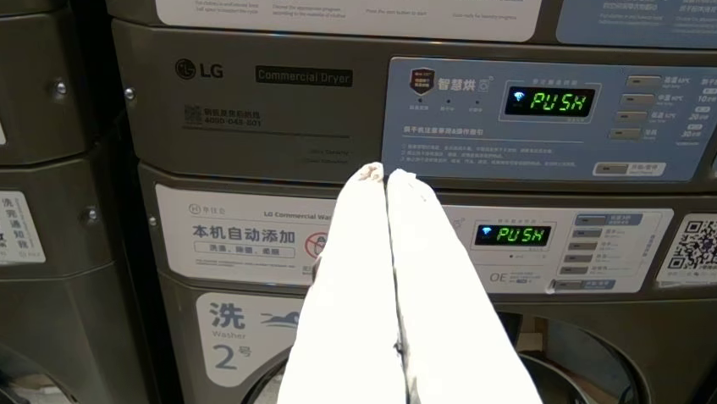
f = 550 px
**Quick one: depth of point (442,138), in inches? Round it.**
Point (442,138) sits about 19 inches away.

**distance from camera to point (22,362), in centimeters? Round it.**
I'd say 63 centimeters.

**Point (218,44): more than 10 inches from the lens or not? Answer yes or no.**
yes

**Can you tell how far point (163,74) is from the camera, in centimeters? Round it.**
I'd say 44 centimeters.

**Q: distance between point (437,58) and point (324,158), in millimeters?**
It comes to 125 millimeters.

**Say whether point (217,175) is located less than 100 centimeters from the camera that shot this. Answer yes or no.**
yes

